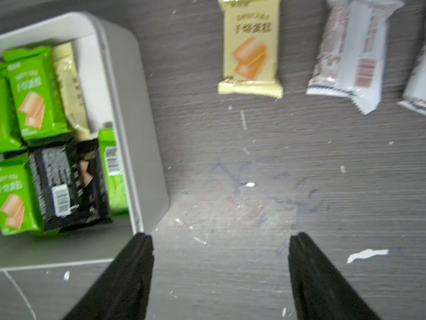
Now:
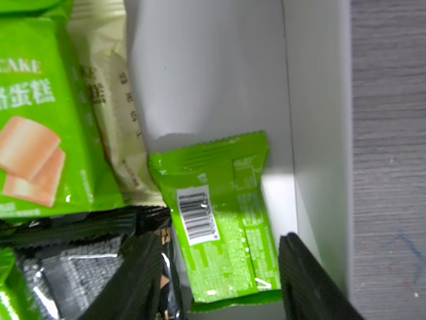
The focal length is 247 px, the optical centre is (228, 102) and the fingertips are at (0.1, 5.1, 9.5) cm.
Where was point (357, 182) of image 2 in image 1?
[186, 130]
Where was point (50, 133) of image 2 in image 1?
[40, 97]
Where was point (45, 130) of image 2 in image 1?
[39, 96]
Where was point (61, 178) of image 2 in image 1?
[43, 116]
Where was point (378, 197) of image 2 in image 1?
[201, 138]
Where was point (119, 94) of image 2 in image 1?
[71, 85]
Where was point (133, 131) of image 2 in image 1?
[75, 101]
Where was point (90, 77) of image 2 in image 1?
[57, 78]
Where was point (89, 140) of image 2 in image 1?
[54, 100]
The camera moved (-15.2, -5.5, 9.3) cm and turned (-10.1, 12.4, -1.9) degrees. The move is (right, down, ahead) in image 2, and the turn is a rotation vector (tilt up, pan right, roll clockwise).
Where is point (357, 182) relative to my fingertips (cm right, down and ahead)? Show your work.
In image 1: (186, 130)
Lens distortion: small
With the camera's turn undone = (186, 130) rotated by (10.1, -12.4, 1.9) degrees = (128, 84)
Disparity in x = 128 - 357 = -229 px
Pixels from centre = 128 - 228 = -100 px
Depth = (focal length * move right - pixels from centre * move ahead) / disparity = (247 * (-15.2) - (-100) * 9.3) / (-229) = (-3754.4 - (-930)) / (-229) = -2824.4 / (-229) = 12.3 cm
Right of the camera: about 6.5 cm
Down from the camera: about 3.7 cm
Offset = (right, down, depth) - fingertips = (6.5, 3.7, 12.3) - (0.1, 5.1, 9.5) = (6.4, -1.4, 2.8) cm
If I closed now, would that point be between the fingertips? no
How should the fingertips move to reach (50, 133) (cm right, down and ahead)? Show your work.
In image 1: (40, 97)
Lens distortion: small
With the camera's turn undone = (40, 97) rotated by (10.1, -12.4, 1.9) degrees = (-69, 37)
Disparity in x = -69 - 50 = -119 px
Pixels from centre = -69 - 228 = -297 px
Depth = (focal length * move right - pixels from centre * move ahead) / disparity = (247 * (-15.2) - (-297) * 9.3) / (-119) = (-3754.4 - (-2762.1)) / (-119) = -992.3 / (-119) = 8.3 cm
Right of the camera = (x - centre x) * depth / focal length = (50 - 228) * 8.3 / 247 = -6.0 cm
Down from the camera = (y - centre y) * depth / focal length = (133 - 102) * 8.3 / 247 = 1.0 cm
Offset = (right, down, depth) - fingertips = (-6.0, 1.0, 8.3) - (0.1, 5.1, 9.5) = (-6.1, -4.1, -1.2) cm
If I closed now, would that point be between the fingertips? no
